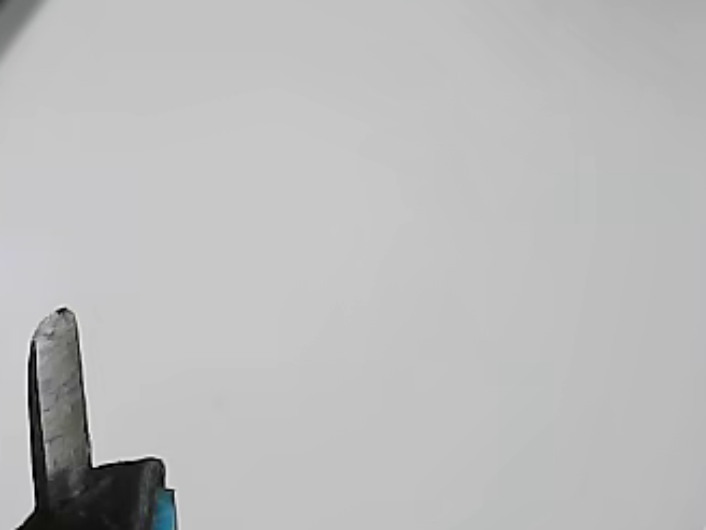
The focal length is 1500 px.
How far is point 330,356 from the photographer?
37.0 centimetres

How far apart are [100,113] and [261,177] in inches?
1.75

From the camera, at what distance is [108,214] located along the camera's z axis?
34.4 cm

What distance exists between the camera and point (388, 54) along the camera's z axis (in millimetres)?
390

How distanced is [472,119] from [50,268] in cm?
12.7

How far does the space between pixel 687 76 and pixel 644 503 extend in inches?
5.16

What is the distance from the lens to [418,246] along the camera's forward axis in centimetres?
38.8

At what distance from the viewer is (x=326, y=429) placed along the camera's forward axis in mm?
368

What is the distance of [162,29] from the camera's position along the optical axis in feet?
1.17

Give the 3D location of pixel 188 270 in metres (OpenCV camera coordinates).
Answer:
(-0.039, 0.001, 0.353)

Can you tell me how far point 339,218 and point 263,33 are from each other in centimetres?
5.0

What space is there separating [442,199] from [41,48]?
0.12 meters

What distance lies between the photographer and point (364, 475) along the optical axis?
37.2 cm

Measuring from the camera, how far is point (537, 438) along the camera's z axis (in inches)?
15.78

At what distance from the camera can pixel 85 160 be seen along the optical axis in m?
0.34

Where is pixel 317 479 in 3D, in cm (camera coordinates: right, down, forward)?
(-0.9, 5.3, 36.5)

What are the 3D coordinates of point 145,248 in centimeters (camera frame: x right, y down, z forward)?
(-4.9, -0.4, 34.8)
